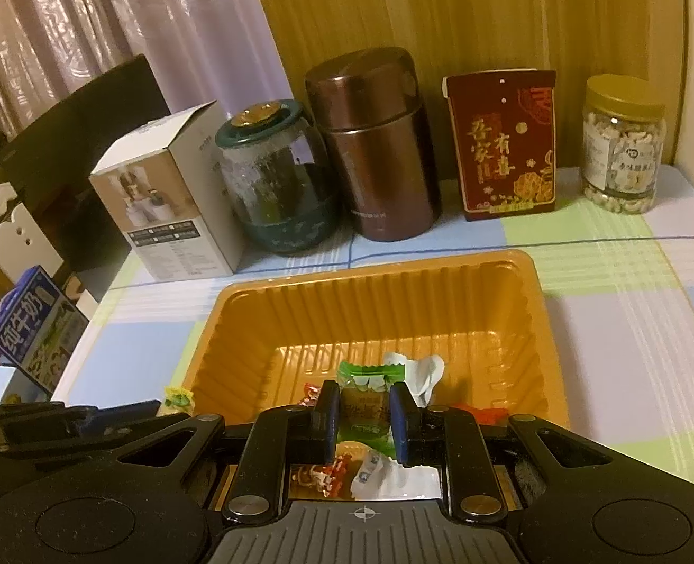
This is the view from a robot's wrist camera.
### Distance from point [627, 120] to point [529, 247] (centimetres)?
17.2 cm

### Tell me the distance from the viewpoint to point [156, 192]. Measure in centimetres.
38.6 cm

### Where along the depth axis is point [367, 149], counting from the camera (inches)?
14.3 in

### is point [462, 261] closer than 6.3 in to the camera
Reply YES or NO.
NO

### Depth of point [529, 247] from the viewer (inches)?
14.5 in

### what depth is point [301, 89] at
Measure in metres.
0.420 m

